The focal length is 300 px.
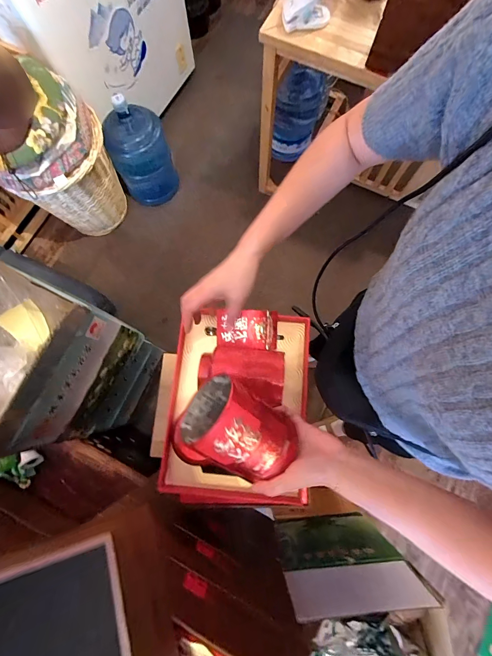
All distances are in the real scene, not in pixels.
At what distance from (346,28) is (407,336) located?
1105 millimetres

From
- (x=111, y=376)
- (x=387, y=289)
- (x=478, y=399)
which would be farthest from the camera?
(x=111, y=376)

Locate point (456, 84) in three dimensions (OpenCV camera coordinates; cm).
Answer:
(14.3, -16.5, 20.6)

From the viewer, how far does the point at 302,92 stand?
4.181 ft

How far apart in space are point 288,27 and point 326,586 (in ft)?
4.62

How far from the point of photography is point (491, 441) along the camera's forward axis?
204mm

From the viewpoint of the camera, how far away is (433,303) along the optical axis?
238 millimetres

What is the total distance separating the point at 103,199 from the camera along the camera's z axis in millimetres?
1331

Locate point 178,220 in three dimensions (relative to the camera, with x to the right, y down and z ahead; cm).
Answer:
(-30.0, -47.9, 135.0)

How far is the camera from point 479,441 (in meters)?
0.21

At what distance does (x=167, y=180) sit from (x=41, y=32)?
0.62 metres

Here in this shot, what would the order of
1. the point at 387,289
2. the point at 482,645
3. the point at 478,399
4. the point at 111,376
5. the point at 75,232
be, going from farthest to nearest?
the point at 75,232
the point at 482,645
the point at 111,376
the point at 387,289
the point at 478,399

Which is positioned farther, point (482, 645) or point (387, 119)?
point (482, 645)

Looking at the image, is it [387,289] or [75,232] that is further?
[75,232]

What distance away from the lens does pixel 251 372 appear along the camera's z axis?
0.53 m

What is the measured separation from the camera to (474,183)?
0.21 meters

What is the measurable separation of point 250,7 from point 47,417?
8.358ft

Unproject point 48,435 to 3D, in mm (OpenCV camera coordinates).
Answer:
(-440, 241, 679)

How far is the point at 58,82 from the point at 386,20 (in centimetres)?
104.7

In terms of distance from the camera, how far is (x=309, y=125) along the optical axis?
141.8 cm

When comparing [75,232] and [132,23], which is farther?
[75,232]

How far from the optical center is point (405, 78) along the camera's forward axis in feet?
0.91

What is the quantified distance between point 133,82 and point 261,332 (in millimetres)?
1526
